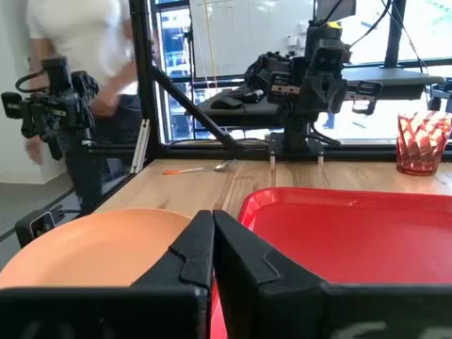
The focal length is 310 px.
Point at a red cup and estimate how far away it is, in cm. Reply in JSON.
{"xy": [423, 126], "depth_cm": 57.4}
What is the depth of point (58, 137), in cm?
88.6
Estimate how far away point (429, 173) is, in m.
0.588
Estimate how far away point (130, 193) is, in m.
0.616
